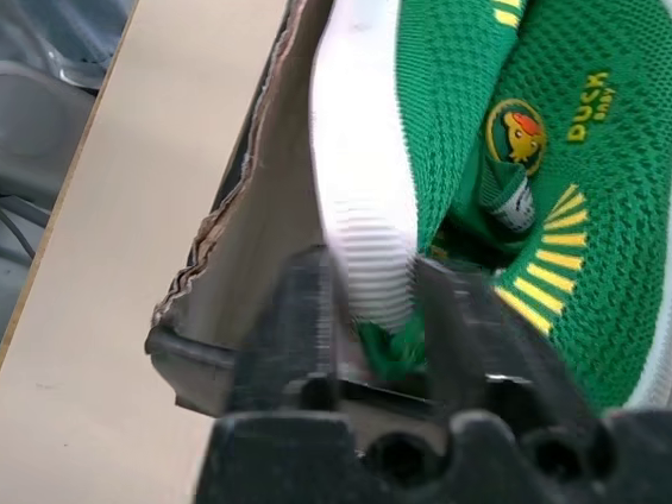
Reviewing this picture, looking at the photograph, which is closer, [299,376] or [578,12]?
[299,376]

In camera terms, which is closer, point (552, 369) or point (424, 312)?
point (552, 369)

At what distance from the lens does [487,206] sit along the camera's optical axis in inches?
5.17

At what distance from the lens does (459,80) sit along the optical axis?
11.1 cm

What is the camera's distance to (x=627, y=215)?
4.24 inches

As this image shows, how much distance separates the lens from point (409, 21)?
10.7cm

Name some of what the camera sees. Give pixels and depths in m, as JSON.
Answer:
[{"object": "shoes", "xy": [586, 187], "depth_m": 0.117}]

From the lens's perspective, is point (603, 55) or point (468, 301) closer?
point (468, 301)

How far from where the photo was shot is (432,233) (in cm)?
10.5

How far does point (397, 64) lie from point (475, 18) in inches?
1.18

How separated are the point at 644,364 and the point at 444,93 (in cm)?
7.5

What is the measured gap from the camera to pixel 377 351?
3.99 inches

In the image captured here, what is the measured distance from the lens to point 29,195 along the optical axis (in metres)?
0.330

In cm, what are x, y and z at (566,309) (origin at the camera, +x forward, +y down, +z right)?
(10.7, 1.3, 5.3)

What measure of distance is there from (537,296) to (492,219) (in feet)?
0.099

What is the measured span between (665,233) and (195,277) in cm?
10.4

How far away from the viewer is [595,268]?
0.353 ft

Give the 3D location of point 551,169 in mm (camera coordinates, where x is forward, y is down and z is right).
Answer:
(128, -23, 59)
